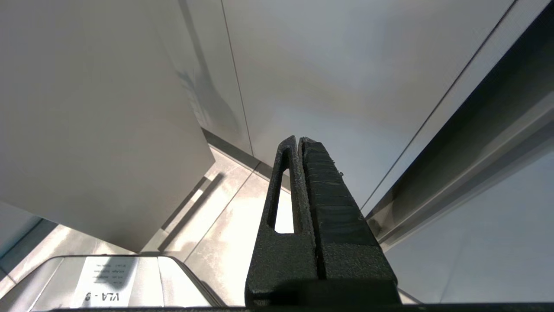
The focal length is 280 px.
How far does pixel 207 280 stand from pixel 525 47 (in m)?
0.77

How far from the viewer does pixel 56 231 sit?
809mm

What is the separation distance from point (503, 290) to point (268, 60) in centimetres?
48.5

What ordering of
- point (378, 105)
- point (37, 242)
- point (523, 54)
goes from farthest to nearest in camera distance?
1. point (37, 242)
2. point (378, 105)
3. point (523, 54)

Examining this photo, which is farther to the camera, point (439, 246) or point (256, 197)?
point (256, 197)

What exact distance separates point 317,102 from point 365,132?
0.301ft

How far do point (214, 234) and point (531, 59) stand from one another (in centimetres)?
75.5

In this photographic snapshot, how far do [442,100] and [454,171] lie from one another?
0.11 meters

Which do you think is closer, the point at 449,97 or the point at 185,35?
the point at 449,97

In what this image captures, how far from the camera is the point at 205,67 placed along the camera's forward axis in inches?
22.11

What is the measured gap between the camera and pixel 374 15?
290mm

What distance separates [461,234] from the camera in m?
0.35

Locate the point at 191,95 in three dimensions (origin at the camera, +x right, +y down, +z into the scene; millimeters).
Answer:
(-223, -157, 707)

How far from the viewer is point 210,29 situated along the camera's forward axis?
453 millimetres

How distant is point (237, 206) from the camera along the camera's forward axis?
32.97 inches

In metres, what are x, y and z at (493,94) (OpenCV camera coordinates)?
(0.241, -0.071, 0.310)

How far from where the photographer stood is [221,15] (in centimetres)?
41.5

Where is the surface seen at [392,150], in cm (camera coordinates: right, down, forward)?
(18.4, -1.1, 45.1)

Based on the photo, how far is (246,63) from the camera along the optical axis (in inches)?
18.71

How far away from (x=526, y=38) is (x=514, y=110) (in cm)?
6.7

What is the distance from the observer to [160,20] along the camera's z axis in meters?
0.51

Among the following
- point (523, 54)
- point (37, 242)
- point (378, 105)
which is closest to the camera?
point (523, 54)
